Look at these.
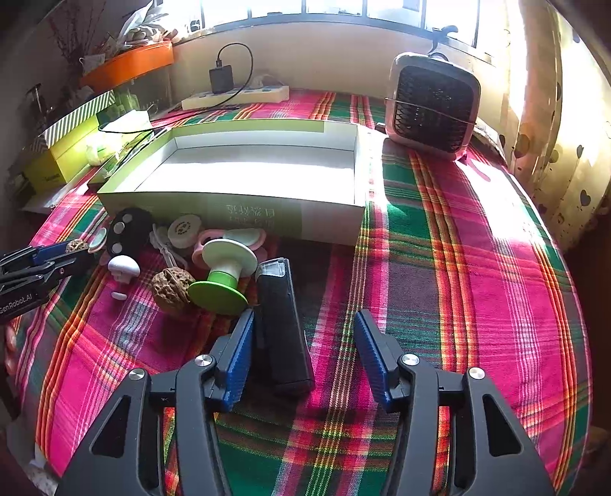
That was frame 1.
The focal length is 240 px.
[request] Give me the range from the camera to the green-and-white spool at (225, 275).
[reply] ~12.0 centimeters
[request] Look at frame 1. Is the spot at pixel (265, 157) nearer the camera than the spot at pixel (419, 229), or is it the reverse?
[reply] the spot at pixel (419, 229)
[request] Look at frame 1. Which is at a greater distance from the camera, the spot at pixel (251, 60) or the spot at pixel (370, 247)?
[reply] the spot at pixel (251, 60)
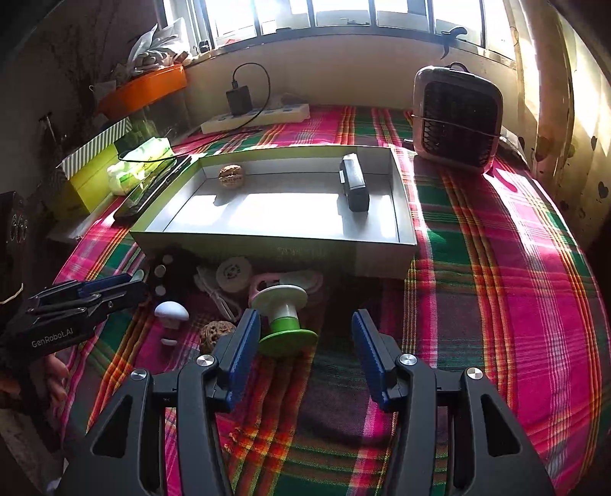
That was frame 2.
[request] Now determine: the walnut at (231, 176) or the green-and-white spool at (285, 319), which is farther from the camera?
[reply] the walnut
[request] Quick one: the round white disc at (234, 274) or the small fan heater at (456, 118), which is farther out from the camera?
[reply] the small fan heater
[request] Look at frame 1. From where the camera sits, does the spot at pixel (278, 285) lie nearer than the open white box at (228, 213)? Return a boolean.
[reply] true
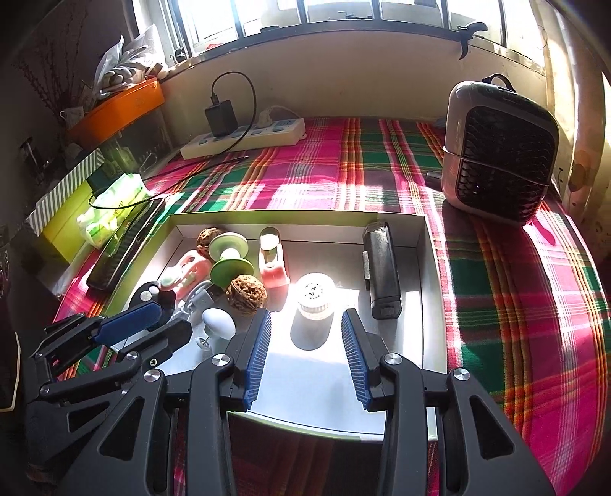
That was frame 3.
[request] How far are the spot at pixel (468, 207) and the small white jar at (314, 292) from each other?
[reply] ~17.5 centimeters
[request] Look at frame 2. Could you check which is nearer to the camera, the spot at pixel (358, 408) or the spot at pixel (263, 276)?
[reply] the spot at pixel (358, 408)
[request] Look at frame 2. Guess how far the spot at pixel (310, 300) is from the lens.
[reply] ~15.2 centimeters
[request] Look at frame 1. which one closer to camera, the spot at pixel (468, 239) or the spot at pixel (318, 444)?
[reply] the spot at pixel (318, 444)
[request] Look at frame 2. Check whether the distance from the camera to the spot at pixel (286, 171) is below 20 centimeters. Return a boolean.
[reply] false
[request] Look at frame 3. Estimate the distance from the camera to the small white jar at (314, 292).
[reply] ~15.1 centimeters
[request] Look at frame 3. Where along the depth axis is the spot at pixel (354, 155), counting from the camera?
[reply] ~30.4 centimeters
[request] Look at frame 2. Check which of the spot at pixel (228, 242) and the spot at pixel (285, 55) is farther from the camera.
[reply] the spot at pixel (285, 55)
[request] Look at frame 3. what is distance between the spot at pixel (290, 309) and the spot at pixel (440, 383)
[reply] ~11.7 centimeters
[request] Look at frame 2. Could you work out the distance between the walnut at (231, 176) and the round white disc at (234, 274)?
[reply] ~14.2 centimeters
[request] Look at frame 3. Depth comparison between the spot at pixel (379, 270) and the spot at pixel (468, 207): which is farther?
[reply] the spot at pixel (468, 207)
